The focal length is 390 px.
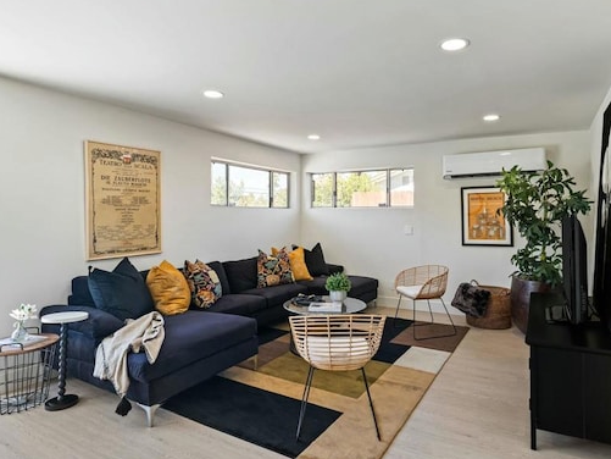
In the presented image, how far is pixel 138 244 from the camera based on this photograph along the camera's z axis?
4136mm

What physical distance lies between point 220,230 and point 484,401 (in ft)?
11.8

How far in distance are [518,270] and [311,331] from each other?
3408 millimetres

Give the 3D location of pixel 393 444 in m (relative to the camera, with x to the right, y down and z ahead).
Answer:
(0.53, 1.29, 2.34)

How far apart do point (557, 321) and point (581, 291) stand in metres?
0.28

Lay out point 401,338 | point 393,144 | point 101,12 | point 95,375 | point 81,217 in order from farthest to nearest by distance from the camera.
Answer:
point 393,144 → point 401,338 → point 81,217 → point 95,375 → point 101,12

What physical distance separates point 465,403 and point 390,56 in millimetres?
2523

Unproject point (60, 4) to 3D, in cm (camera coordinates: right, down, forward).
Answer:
(-123, -114, 209)

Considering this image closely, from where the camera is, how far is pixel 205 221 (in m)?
4.96

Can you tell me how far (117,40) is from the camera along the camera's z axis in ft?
8.17

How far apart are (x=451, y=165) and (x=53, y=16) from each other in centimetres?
440

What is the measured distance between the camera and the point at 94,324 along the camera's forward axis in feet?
9.68

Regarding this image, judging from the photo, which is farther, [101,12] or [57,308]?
[57,308]

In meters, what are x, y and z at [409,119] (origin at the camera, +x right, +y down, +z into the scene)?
(1.15, -1.21, 4.24)

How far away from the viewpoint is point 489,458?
2162 mm

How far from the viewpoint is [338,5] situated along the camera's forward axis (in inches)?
78.1

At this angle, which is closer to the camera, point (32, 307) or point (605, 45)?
point (605, 45)

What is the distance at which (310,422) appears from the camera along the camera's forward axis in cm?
261

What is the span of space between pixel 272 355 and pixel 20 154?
2.73 metres

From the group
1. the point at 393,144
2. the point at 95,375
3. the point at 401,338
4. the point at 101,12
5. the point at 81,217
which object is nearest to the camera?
the point at 101,12

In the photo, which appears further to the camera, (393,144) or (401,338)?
(393,144)

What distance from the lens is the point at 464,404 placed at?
2.80m

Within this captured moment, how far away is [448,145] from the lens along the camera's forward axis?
17.6 feet
